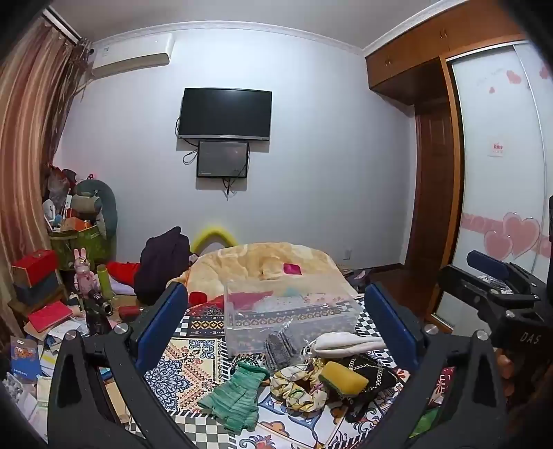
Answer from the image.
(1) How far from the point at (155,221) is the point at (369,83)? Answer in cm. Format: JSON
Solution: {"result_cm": 252.2}
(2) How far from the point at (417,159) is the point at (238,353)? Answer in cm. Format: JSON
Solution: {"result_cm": 258.3}
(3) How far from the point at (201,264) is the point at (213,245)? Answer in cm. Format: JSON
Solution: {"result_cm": 78.2}
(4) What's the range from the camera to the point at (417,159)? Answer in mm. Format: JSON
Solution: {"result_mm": 2002}
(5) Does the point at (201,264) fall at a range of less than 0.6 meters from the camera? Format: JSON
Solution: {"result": false}
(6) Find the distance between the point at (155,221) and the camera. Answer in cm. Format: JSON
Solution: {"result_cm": 155.6}
